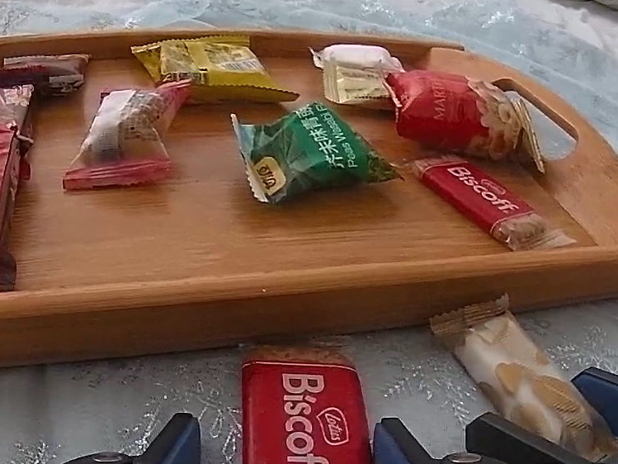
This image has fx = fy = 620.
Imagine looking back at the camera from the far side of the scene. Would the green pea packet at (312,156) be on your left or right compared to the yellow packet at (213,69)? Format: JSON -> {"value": "left"}
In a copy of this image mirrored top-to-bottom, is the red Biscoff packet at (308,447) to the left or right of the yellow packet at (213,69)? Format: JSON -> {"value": "right"}
